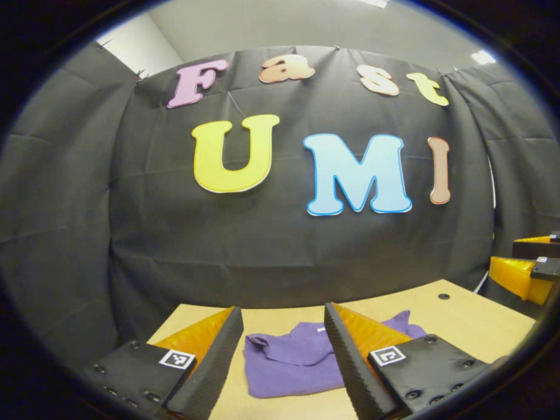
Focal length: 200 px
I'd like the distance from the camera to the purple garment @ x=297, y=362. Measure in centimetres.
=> 36.5 centimetres
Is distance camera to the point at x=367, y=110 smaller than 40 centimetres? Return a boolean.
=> False
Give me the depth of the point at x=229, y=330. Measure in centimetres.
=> 9.9 centimetres
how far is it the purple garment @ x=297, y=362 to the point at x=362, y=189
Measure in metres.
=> 0.660 metres
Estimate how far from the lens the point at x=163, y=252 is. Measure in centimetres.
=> 72.8 centimetres
